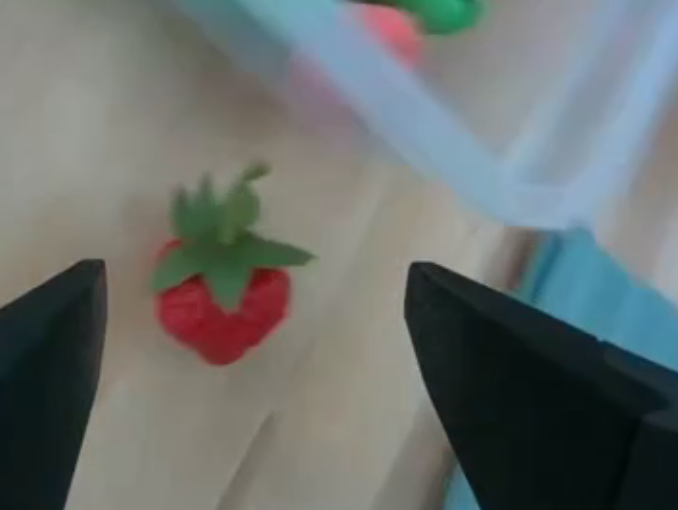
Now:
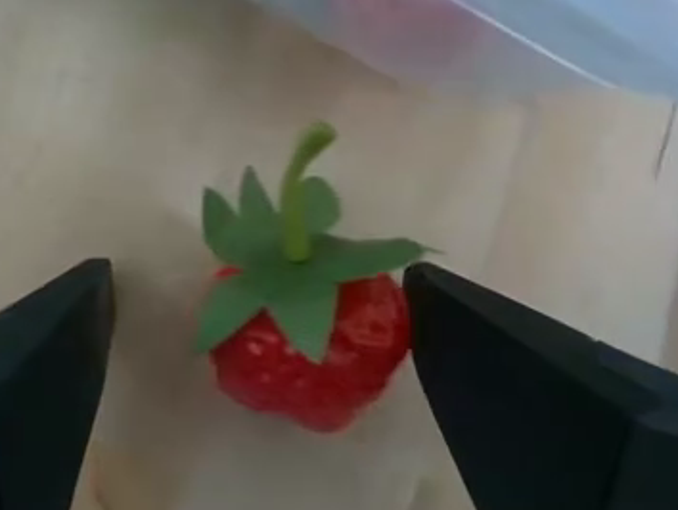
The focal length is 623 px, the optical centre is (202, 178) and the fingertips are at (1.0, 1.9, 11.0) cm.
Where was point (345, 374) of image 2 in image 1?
[244, 326]
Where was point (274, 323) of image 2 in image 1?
[205, 284]
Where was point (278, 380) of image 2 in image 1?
[199, 322]
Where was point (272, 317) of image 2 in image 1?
[204, 280]
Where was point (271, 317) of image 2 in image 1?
[203, 279]
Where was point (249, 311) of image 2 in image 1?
[189, 273]
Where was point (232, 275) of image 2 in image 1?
[179, 246]
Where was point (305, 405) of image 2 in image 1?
[212, 342]
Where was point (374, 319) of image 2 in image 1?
[271, 294]
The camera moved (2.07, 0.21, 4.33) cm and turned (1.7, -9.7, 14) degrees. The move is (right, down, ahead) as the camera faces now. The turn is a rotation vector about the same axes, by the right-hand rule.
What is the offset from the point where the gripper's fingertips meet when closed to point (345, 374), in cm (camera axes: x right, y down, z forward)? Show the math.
In image 1: (244, 326)
Lens distortion: small
Corrected for the turn = (244, 326) rotated by (-1.7, 9.7, -14) degrees = (391, 322)
Shift in y = 322 - 374 = -52 px
Pixels from centre = 322 - 178 = 144 px
Depth = (focal length · move down - pixels from centre · move ahead) / shift = (623 · 0.21 - 144 · 4.33) / (-52) = (130.83 - 623.52) / (-52) = -492.69 / (-52) = 9.5 cm
Right of the camera = (x - centre x) · depth / focal length = (345 - 202) · 9.5 / 623 = 2.2 cm
Down from the camera = (y - centre y) · depth / focal length = (374 - 178) · 9.5 / 623 = 3.0 cm
Offset = (right, down, depth) - fingertips = (2.2, 3.0, 9.5) - (1.0, 1.9, 11.0) = (1.2, 1.1, -1.5) cm
Would the fingertips close on that exact spot? yes
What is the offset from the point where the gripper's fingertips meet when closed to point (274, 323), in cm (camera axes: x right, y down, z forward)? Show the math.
In image 1: (205, 284)
Lens distortion: small
Corrected for the turn = (205, 284) rotated by (-1.7, 9.7, -14) degrees = (340, 288)
Shift in x = 340 - 274 = 66 px
Pixels from centre = 340 - 202 = 138 px
Depth = (focal length · move right - pixels from centre · move ahead) / shift = (623 · 2.07 - 138 · 4.33) / 66 = (1289.61 - 597.54) / 66 = 692.07 / 66 = 10.5 cm
Right of the camera = (x - centre x) · depth / focal length = (274 - 202) · 10.5 / 623 = 1.2 cm
Down from the camera = (y - centre y) · depth / focal length = (323 - 178) · 10.5 / 623 = 2.4 cm
Offset = (right, down, depth) - fingertips = (1.2, 2.4, 10.5) - (1.0, 1.9, 11.0) = (0.2, 0.5, -0.5) cm
Would the fingertips close on that exact spot? yes
